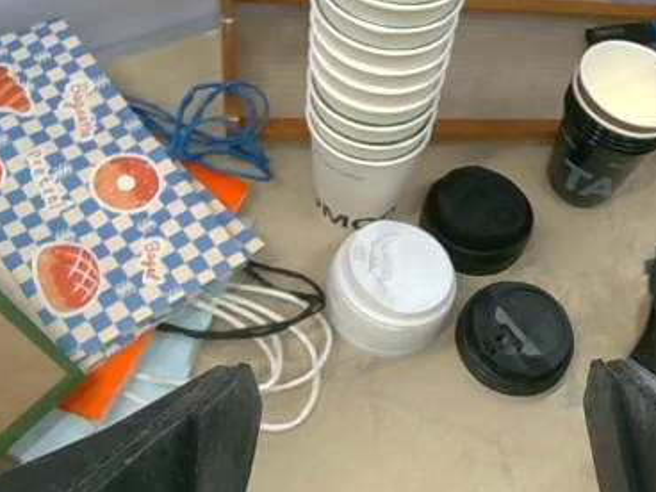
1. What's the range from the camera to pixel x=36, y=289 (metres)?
0.533 metres
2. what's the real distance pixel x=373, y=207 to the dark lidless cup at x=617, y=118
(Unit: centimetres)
19.3 centimetres
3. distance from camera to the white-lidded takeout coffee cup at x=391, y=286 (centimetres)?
53.7 centimetres
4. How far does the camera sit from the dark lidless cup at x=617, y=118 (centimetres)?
53.9 centimetres
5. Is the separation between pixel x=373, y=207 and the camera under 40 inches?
Yes
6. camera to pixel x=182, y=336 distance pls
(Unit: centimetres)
54.8 centimetres
